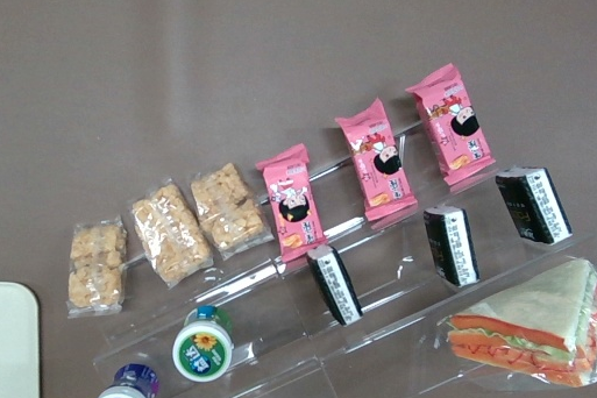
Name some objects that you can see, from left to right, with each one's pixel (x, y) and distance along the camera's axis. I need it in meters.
1. packaged sandwich: [176, 247], 0.527 m
2. packaged sandwich: [229, 214], 0.518 m
3. pink snack package: [286, 176], 0.493 m
4. pink snack package: [384, 184], 0.494 m
5. pink snack package: [443, 105], 0.482 m
6. black wrapped box: [448, 232], 0.429 m

